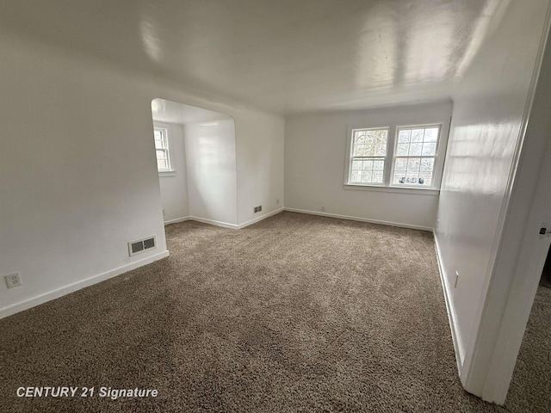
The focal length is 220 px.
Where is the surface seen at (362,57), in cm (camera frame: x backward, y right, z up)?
(-214, 84, 145)

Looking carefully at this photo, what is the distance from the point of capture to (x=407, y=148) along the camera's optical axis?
4.24 m

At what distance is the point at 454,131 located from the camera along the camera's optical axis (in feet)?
10.6

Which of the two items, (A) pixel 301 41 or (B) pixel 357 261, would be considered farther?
(B) pixel 357 261

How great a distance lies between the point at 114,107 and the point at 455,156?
13.4 feet

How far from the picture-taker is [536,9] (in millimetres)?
1031

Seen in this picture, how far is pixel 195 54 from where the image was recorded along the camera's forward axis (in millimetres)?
2078

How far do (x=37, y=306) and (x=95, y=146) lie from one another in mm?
1610

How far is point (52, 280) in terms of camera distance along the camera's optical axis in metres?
2.14

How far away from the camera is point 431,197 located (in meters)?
4.07

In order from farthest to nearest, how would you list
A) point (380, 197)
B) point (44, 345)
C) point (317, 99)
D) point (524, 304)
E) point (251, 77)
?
point (380, 197) > point (317, 99) > point (251, 77) > point (44, 345) > point (524, 304)

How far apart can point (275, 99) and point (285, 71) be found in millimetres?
1181

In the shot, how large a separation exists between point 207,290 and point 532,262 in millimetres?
2377

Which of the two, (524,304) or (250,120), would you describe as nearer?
(524,304)

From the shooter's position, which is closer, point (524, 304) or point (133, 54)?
point (524, 304)

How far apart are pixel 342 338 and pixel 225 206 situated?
325 cm

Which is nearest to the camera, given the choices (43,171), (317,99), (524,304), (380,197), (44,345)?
(524,304)

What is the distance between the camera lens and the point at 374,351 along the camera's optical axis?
156 cm

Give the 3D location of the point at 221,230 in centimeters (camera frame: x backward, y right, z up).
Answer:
(-427, -105, -46)

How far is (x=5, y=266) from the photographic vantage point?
1.88m

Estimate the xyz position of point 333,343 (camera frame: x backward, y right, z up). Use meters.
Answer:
(-1.63, 0.43, -1.02)

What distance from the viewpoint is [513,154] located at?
1.05 meters

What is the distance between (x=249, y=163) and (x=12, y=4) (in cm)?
322
